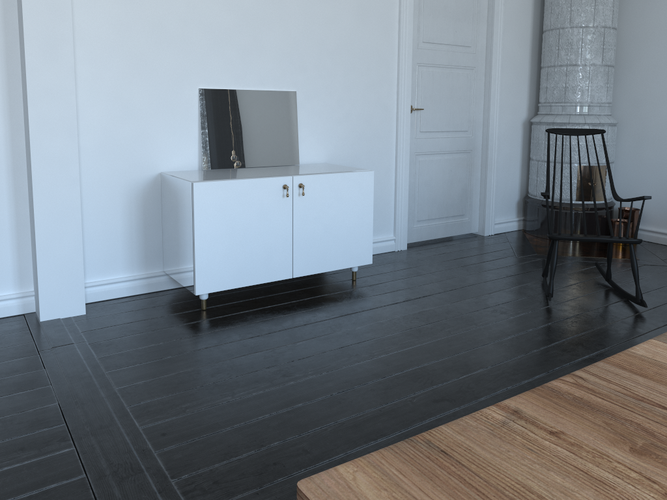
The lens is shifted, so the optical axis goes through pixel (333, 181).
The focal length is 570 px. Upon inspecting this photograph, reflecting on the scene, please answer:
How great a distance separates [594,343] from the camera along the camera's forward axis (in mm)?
2797

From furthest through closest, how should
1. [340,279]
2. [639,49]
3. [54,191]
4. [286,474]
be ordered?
1. [639,49]
2. [340,279]
3. [54,191]
4. [286,474]

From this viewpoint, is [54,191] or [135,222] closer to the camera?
[54,191]

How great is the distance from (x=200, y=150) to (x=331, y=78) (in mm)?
1093

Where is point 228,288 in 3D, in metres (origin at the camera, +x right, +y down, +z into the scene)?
(-0.58, 0.59, 3.19)

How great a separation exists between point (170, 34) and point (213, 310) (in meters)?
1.64

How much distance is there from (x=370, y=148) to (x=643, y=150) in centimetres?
251

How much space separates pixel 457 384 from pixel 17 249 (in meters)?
2.37

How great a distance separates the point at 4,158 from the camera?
9.84ft

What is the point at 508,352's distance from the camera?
2686 mm

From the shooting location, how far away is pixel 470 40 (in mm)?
4887

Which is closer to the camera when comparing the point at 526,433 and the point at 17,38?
the point at 526,433

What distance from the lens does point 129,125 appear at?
3.34m

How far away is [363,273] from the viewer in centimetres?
394

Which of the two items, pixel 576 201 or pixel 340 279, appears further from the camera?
pixel 576 201

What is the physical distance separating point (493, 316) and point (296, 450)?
161 centimetres

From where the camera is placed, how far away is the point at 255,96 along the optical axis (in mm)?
3750

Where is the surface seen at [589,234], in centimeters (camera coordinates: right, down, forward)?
(219, 45, 492)

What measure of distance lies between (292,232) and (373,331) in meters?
0.79

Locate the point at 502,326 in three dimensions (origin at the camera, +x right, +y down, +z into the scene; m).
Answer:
(0.89, 0.76, 3.01)

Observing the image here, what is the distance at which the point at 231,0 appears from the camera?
11.8 feet

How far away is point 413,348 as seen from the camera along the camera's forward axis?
8.90 feet

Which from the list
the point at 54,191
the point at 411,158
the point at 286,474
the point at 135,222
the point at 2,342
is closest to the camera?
the point at 286,474
